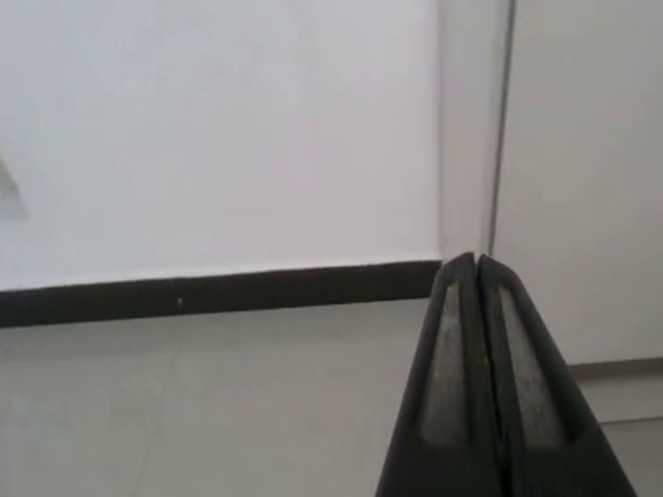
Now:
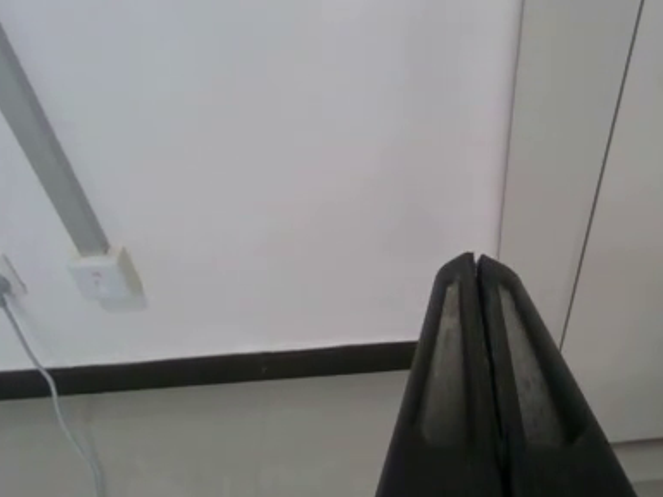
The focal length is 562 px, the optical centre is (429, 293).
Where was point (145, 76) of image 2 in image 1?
out of view
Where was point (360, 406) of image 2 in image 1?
[288, 342]
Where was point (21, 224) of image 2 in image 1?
out of view
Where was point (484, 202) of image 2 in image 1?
[417, 77]
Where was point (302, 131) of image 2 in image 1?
out of view
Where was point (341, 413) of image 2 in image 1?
[265, 350]
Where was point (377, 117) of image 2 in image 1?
out of view
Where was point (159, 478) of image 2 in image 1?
[41, 423]
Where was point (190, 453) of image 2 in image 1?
[82, 394]
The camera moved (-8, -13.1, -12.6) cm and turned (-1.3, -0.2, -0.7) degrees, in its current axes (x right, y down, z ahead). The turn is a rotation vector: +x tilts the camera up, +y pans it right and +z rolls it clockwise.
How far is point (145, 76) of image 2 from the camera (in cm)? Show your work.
Same point in image 1: out of view, so can't triangulate
Estimated depth: about 59.2 cm
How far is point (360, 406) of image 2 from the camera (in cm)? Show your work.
Same point in image 1: (288, 342)
Lens distortion: small
Corrected for the turn = (288, 342) rotated by (1.3, 0.2, 0.7) degrees = (290, 327)
Parallax in y = 327 - 406 = -79 px
Pixels from centre = 327 - 293 = 34 px
Depth = (focal length * move down - pixels from centre * move ahead) / parallax = (562 * (-13.1) - 34 * (-12.6)) / (-79) = (-7362.2 - (-428.4)) / (-79) = -6933.8 / (-79) = 87.8 cm
